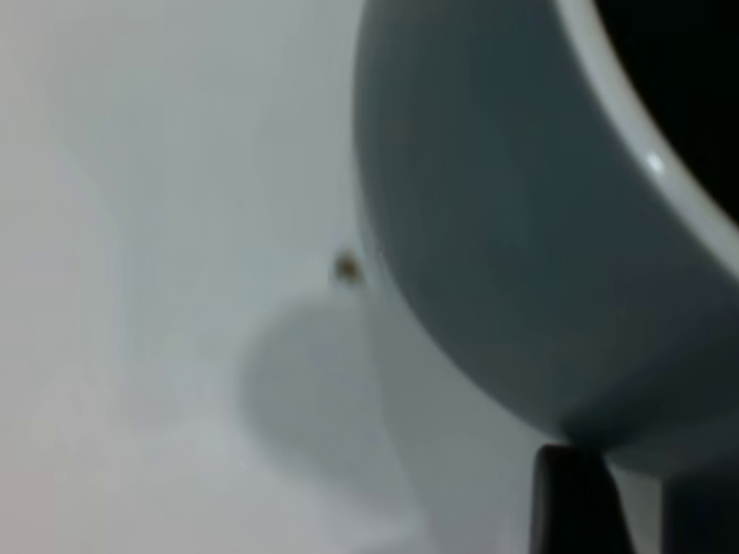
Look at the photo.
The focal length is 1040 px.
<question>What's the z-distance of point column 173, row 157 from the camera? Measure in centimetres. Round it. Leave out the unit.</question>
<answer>17</answer>
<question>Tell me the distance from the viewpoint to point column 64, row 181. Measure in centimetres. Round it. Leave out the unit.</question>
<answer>16</answer>
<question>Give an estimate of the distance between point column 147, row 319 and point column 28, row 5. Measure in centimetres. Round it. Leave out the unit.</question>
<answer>5</answer>
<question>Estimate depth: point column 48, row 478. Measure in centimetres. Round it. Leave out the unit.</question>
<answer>16</answer>
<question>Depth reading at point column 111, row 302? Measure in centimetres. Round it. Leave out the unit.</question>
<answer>16</answer>
